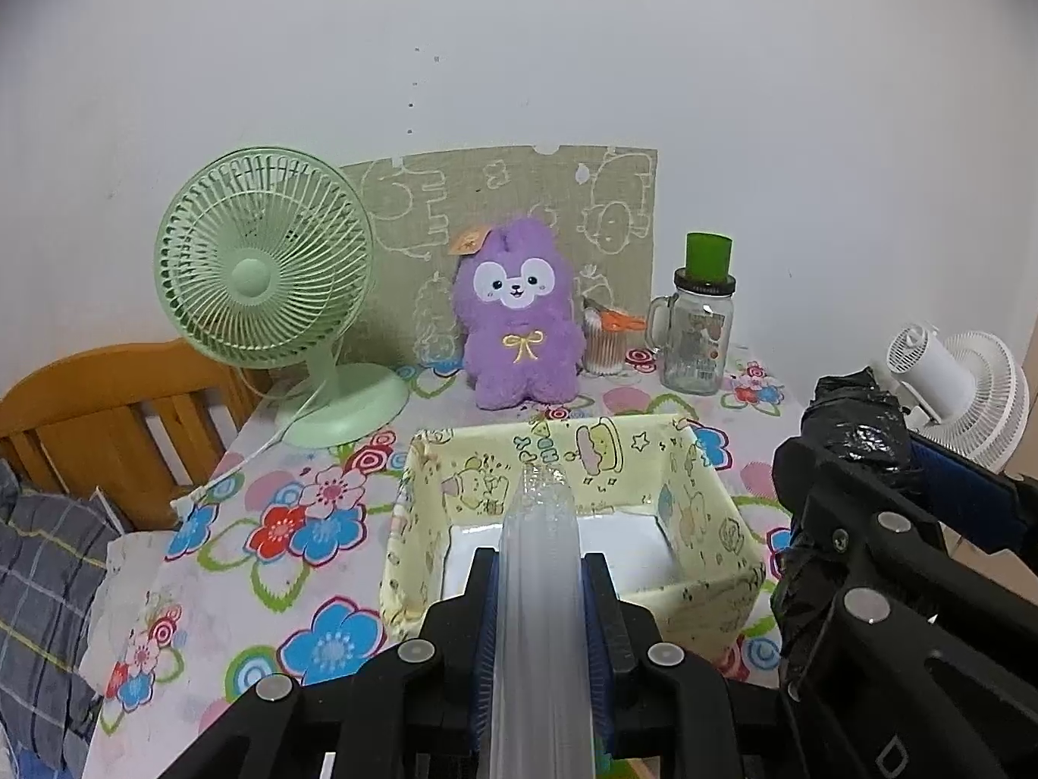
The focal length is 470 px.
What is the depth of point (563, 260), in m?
0.526
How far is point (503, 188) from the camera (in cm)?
51.4
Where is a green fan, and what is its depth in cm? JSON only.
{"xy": [265, 243], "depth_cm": 31.6}
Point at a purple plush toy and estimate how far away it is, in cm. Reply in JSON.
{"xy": [514, 287], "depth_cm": 49.7}
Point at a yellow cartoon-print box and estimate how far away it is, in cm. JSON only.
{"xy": [624, 462], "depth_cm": 34.3}
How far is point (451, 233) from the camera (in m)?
0.541
